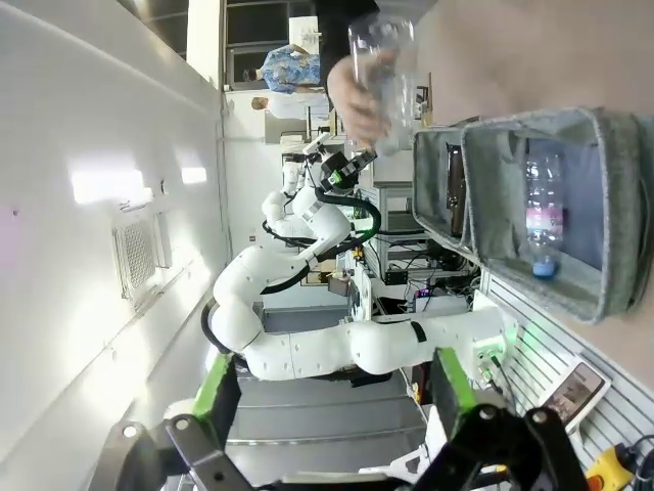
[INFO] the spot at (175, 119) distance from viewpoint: 11.8 feet
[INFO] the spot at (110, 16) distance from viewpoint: 6.8 feet
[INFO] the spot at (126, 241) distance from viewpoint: 8.5 feet
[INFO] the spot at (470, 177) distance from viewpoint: 1.7 feet
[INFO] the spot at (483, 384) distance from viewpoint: 2.8 feet
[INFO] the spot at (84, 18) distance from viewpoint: 5.7 feet
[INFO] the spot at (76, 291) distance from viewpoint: 6.3 feet
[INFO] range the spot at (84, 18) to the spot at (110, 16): 1.3 feet
